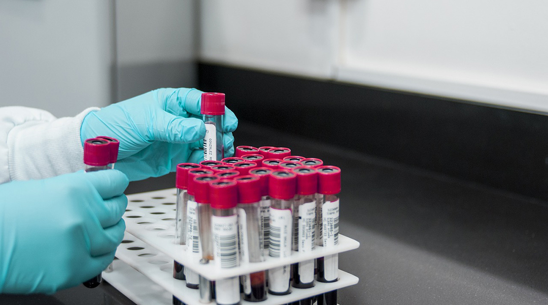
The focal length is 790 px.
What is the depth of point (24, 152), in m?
0.663
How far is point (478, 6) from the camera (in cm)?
83.3
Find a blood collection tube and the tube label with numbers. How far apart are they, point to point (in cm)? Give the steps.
Blood collection tube: at (95, 165), depth ≈ 55.9 cm
Tube label with numbers: at (210, 143), depth ≈ 61.2 cm
Gap in the image plane ≈ 7.9 cm
Depth gap = 61.2 - 55.9 = 5.3 cm
Straight-line distance = √(gap in the image plane² + depth gap²) = √(7.9² + 5.3²) = 9.5 cm
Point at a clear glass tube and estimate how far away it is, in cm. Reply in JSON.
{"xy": [280, 244], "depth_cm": 51.7}
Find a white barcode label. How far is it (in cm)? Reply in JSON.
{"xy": [225, 240], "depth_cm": 49.7}
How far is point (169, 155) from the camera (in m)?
0.714
